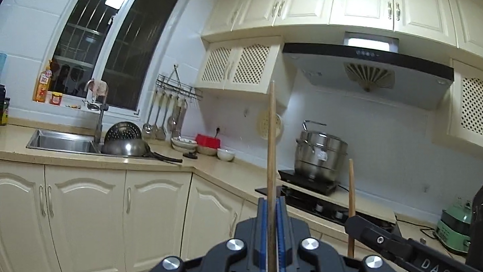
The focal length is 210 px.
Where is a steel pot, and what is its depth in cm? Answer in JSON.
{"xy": [320, 152], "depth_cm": 101.4}
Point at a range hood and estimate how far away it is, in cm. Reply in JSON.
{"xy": [413, 81], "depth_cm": 81.1}
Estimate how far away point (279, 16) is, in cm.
113.2
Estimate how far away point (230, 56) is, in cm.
146.9
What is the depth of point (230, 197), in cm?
102.1
